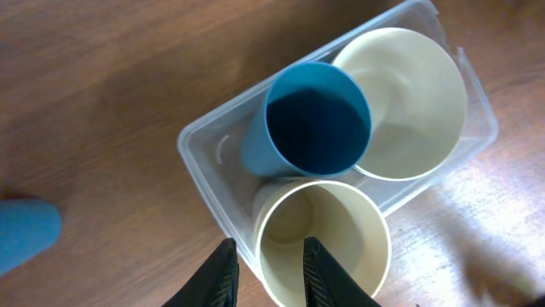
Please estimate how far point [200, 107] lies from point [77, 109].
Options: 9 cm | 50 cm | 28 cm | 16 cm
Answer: 16 cm
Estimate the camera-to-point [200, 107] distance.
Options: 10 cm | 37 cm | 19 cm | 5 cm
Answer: 37 cm
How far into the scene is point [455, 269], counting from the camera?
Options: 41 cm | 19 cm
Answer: 41 cm
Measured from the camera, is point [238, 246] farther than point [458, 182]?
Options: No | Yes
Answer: No
